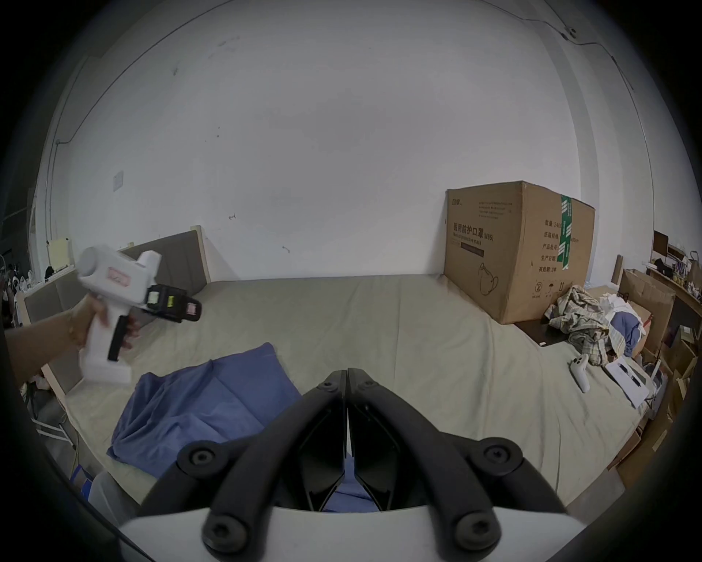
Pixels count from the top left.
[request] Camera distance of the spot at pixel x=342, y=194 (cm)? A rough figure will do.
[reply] 103 cm
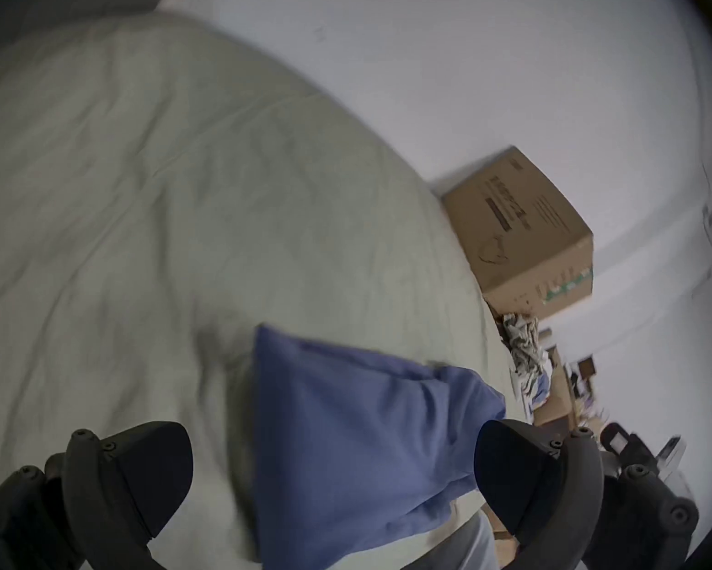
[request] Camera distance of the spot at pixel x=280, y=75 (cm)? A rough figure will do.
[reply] 53 cm
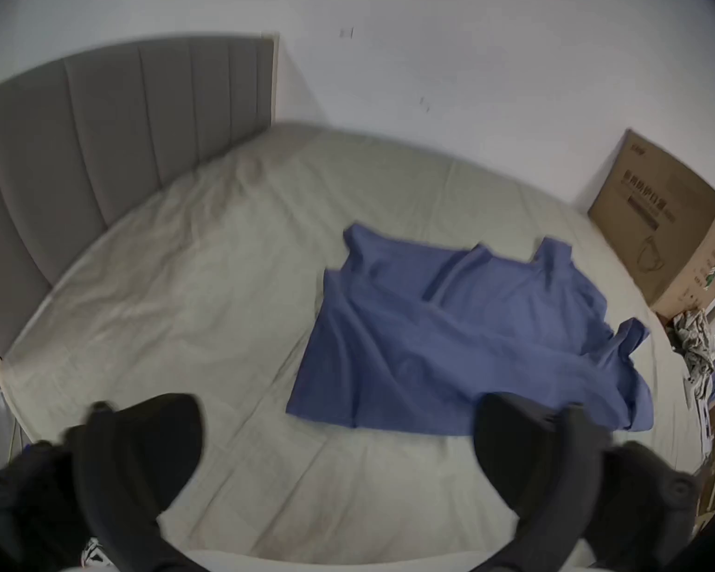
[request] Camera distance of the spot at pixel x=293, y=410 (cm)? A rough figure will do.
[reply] 23 cm
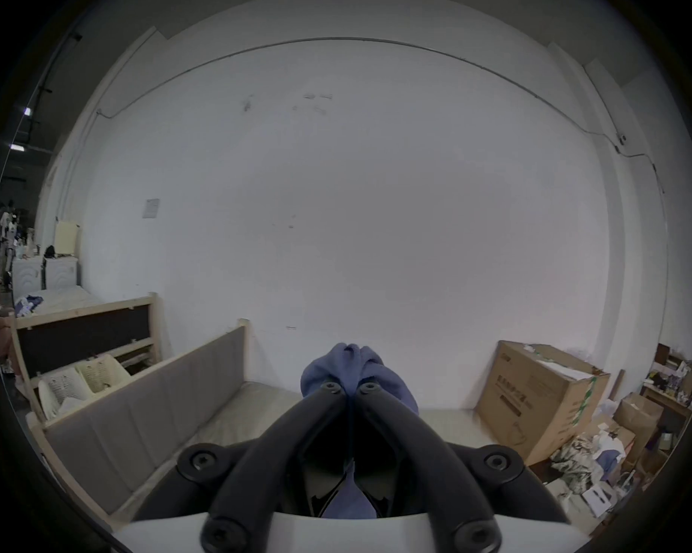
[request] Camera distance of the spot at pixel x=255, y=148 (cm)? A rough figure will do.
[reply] 110 cm
